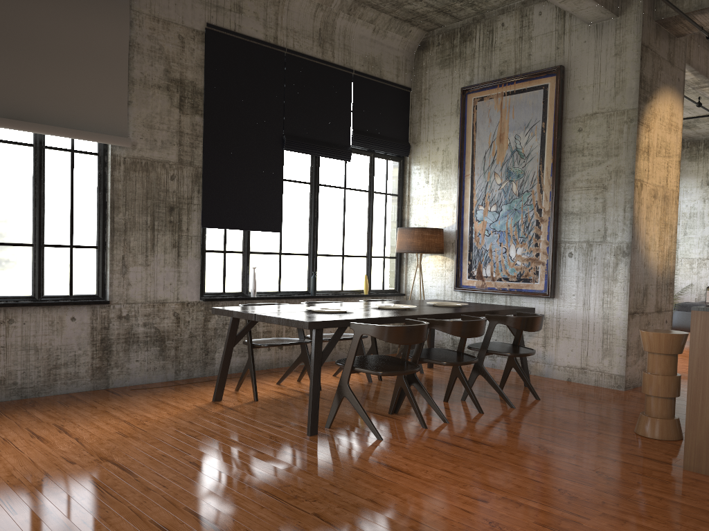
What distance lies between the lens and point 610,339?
25.6 feet

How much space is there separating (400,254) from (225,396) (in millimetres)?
4517

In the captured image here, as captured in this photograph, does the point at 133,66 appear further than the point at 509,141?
No

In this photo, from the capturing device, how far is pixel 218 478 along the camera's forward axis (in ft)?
14.0

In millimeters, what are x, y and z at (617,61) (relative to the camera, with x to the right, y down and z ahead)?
(3303, -2820, 7713)

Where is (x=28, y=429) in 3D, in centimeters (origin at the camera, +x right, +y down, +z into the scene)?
(-280, 124, 527)

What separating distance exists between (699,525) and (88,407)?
17.3 feet

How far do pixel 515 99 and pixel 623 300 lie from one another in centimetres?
320

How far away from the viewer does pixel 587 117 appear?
800cm

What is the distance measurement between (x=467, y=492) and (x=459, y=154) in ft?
20.6

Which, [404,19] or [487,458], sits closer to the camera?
[487,458]

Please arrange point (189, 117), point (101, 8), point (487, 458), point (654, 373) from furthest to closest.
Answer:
point (189, 117)
point (101, 8)
point (654, 373)
point (487, 458)

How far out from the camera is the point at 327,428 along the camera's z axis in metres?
5.59

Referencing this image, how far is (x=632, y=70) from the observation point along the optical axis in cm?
758

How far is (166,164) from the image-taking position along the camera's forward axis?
23.9 ft

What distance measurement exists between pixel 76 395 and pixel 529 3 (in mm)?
7744

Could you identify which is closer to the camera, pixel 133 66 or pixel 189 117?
pixel 133 66

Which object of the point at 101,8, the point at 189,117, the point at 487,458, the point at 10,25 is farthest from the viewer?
the point at 189,117

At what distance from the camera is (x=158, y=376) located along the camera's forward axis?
736 centimetres

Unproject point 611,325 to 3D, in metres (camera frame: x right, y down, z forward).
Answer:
(3.26, 0.51, 7.79)

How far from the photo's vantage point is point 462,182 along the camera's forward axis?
31.0ft

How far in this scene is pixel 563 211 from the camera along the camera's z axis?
8253 millimetres

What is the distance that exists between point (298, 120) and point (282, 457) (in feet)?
17.5
